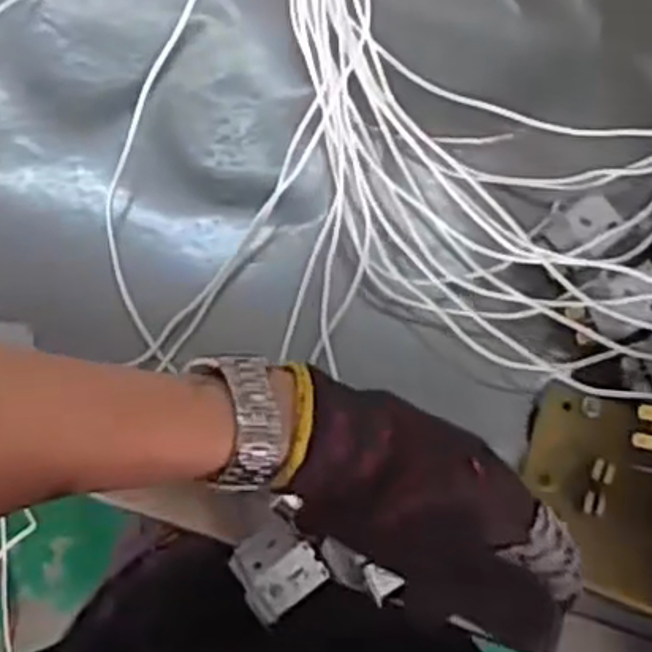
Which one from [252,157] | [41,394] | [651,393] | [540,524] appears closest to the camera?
[41,394]

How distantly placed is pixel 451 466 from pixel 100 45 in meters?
0.340

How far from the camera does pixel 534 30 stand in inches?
24.60

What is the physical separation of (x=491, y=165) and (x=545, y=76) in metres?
0.068

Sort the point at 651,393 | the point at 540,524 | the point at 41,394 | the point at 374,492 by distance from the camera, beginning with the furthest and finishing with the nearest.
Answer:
the point at 651,393 > the point at 540,524 > the point at 374,492 > the point at 41,394

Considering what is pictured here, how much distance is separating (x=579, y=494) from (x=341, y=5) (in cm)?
29.2

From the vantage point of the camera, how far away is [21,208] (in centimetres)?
55.4

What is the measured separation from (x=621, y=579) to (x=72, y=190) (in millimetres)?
356

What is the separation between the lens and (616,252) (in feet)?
1.862

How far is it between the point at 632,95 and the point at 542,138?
7.4cm

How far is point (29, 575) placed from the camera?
1.253m

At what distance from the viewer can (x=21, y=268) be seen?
1.797 feet

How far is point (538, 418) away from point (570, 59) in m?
0.223

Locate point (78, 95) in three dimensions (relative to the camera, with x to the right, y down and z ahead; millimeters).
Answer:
(-147, -137, 582)

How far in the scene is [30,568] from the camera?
1.254 metres

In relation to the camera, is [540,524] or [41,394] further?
[540,524]

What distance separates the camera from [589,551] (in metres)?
0.529

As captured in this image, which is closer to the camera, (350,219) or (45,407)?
(45,407)

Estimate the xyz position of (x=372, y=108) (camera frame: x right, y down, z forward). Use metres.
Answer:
(0.025, -0.120, 0.555)

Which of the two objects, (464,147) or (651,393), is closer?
(651,393)

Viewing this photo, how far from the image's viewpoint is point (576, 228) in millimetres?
566

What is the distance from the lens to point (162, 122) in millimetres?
590

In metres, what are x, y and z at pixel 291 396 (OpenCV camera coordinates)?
(-0.014, 0.029, 0.412)
